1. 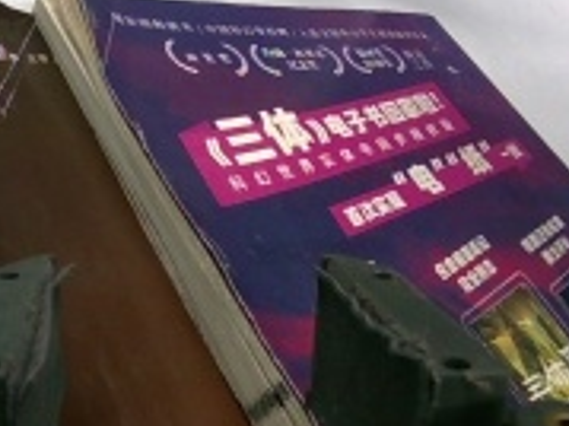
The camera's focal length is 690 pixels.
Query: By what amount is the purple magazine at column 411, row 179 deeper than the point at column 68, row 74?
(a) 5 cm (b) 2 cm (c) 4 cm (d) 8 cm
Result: (c) 4 cm
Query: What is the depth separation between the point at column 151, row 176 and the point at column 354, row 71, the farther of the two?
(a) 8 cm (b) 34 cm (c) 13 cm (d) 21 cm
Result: (a) 8 cm
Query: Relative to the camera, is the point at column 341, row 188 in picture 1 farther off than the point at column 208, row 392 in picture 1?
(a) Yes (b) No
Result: (a) Yes
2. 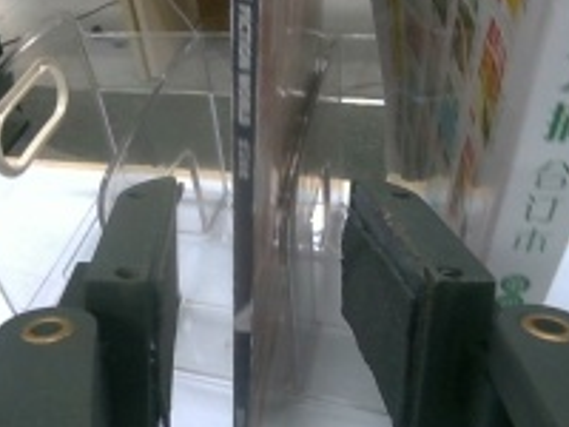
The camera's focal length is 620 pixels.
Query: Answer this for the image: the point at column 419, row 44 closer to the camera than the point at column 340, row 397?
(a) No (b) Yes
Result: (b) Yes
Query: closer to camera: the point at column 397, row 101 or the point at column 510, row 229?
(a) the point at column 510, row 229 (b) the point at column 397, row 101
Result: (a) the point at column 510, row 229
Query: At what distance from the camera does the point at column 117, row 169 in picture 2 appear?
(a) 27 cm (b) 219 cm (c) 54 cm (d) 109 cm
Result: (a) 27 cm
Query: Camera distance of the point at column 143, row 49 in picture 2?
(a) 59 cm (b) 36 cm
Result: (b) 36 cm
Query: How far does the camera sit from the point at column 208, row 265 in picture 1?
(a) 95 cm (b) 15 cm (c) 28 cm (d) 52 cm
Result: (b) 15 cm
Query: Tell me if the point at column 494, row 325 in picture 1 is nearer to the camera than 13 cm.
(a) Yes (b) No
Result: (b) No
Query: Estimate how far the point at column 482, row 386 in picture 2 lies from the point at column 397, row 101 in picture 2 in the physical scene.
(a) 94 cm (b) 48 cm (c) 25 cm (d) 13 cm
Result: (c) 25 cm
